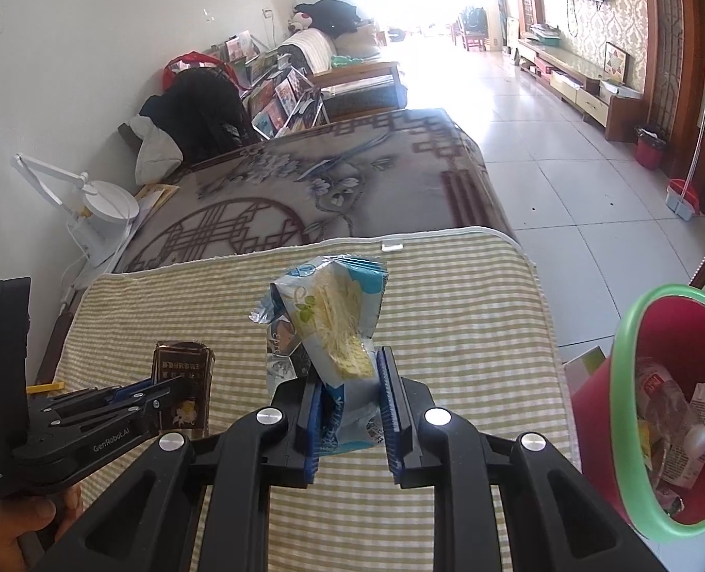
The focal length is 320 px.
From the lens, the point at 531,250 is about 1.2 m away.
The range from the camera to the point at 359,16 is 2.5 m.
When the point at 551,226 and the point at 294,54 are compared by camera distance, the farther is the point at 294,54.
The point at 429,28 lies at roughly 3.7 m from the camera.
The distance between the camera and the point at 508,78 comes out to 2.5 m.
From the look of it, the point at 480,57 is 3.2 m from the camera.
